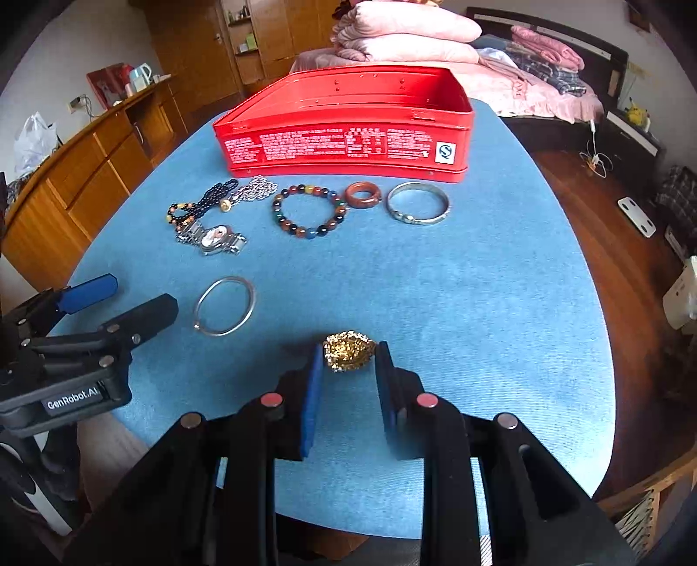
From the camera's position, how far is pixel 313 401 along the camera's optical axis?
8.1 centimetres

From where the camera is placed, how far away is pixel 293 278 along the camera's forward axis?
171 millimetres

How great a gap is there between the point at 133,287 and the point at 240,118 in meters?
0.22

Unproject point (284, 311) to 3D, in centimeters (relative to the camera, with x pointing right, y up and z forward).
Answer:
(-3.9, -1.6, 15.8)

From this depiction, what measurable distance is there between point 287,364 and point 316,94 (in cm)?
41.5

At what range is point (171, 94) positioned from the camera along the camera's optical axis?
1.39 meters

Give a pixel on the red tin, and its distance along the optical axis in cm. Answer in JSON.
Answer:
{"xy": [349, 126], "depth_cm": 19.0}

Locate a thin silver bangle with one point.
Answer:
[225,305]

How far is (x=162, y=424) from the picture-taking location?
0.12 m

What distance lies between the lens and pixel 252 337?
0.15 meters

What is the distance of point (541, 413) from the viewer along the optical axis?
103 millimetres

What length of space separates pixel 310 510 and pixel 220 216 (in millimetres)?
240

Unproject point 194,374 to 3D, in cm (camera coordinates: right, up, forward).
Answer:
(-9.6, -5.5, 13.9)

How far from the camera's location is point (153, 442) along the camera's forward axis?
0.11 meters

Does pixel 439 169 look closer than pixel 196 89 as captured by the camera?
Yes

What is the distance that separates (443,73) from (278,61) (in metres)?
3.26

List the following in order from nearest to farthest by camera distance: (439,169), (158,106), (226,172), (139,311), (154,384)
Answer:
(139,311) < (154,384) < (439,169) < (226,172) < (158,106)

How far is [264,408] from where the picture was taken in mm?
68

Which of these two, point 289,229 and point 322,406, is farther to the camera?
point 289,229

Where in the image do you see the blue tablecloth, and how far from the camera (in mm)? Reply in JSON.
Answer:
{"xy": [479, 283], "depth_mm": 152}
